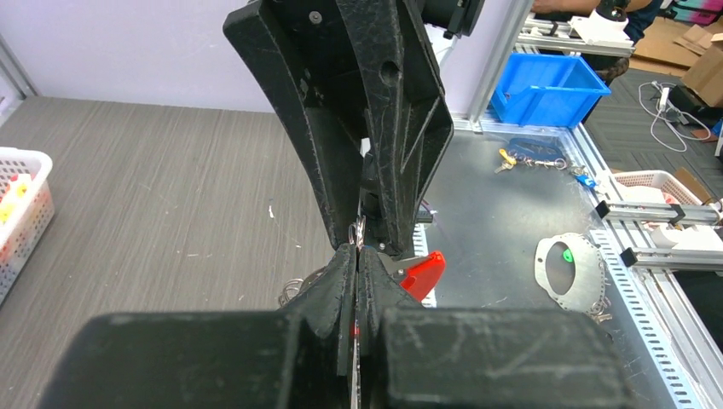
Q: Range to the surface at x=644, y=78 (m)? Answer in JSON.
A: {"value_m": 2.94}
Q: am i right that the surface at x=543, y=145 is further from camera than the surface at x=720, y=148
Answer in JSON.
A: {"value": false}
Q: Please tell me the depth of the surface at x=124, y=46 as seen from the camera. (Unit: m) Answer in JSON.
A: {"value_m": 0.74}
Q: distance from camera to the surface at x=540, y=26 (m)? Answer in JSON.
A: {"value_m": 1.24}
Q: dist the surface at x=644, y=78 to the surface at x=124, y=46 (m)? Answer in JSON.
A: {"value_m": 3.61}
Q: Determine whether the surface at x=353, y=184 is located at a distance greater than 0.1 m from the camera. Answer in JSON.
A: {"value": true}
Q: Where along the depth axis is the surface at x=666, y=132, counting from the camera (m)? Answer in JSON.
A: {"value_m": 2.47}
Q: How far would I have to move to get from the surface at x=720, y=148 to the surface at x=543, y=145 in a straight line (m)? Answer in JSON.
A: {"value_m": 2.36}
